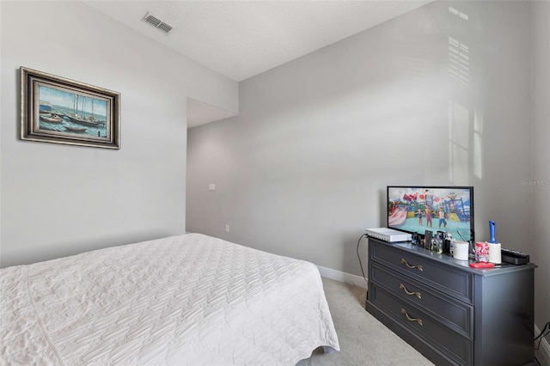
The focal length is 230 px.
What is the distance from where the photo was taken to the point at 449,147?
202 centimetres

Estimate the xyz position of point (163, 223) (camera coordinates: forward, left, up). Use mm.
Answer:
(2711, 1334, -489)

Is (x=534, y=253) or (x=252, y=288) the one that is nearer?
(x=252, y=288)

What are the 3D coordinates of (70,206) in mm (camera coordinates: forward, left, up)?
(2035, 1836, -213)

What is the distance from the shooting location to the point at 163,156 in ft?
8.91

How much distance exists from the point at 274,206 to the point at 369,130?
1.63 meters

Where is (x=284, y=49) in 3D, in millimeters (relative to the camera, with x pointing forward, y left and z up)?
(2865, -114, 1692)

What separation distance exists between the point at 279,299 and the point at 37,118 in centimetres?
238

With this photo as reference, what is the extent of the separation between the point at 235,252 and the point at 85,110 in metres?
1.94

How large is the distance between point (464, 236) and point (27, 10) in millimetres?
3873

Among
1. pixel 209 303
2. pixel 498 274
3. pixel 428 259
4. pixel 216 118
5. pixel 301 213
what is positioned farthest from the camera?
pixel 216 118

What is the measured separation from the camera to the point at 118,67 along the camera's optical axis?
7.69 feet

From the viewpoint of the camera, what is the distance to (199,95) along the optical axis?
3.14 metres

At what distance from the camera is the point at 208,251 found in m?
1.83

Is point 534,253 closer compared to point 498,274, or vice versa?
point 498,274

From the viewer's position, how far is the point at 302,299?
133 centimetres

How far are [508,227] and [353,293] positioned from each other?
1.43m

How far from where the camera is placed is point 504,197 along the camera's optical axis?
1774 millimetres

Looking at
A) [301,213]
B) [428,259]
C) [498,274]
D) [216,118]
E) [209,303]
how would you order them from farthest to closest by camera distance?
[216,118] → [301,213] → [428,259] → [498,274] → [209,303]

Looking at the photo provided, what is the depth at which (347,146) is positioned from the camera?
2658mm

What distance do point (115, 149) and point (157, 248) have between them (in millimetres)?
1164

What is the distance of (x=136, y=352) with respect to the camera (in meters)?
0.76
